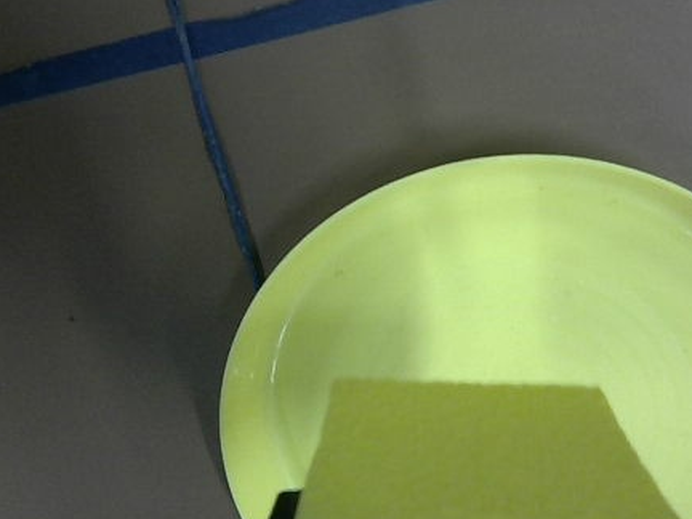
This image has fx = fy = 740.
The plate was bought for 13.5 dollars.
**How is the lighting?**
Dim, with soft shadows.

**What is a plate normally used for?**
Serving or holding food.

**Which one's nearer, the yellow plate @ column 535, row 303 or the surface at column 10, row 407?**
yellow plate @ column 535, row 303

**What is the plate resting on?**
The plate is resting on a grey surface marked with blue tape.

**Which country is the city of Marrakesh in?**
Marrakesh is in Morocco.

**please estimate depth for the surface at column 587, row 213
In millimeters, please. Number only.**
225

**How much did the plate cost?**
The plate cost 13.5 dollars.

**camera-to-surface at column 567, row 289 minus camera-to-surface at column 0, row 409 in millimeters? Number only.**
-54

